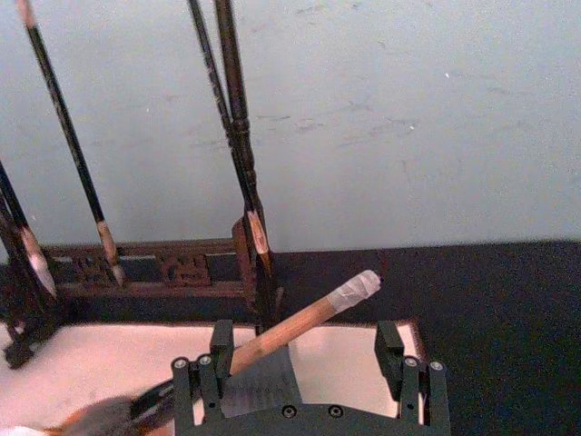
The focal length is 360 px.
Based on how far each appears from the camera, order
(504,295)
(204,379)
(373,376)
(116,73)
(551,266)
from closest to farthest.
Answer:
1. (204,379)
2. (373,376)
3. (504,295)
4. (551,266)
5. (116,73)

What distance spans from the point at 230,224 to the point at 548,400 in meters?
0.383

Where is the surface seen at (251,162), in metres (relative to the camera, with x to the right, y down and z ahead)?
(-0.029, -0.044, 0.282)

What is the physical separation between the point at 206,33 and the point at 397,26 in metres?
0.224

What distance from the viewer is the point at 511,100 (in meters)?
0.383

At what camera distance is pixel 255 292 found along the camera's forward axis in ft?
0.978

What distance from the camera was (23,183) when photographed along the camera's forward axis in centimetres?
51.7

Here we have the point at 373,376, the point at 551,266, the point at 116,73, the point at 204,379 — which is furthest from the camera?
the point at 116,73

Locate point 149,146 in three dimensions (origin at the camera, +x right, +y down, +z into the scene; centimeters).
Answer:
(-18.1, -9.3, 46.5)

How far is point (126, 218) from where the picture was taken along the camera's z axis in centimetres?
52.0

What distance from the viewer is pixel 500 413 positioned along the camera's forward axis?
0.839 ft

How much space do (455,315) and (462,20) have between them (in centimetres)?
29.5

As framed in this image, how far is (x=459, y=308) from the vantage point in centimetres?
35.1

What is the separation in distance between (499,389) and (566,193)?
10.78 inches

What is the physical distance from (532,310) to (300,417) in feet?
1.085

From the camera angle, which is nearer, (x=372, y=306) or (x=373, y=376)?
(x=373, y=376)

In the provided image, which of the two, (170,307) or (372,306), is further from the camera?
(170,307)

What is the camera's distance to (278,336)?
0.232 metres

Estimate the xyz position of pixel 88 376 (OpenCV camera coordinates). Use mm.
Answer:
(-191, 151, 338)

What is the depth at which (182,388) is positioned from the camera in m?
0.124

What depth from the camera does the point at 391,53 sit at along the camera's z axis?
37.9 cm

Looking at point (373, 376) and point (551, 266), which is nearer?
point (373, 376)

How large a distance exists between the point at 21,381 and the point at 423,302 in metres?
0.404
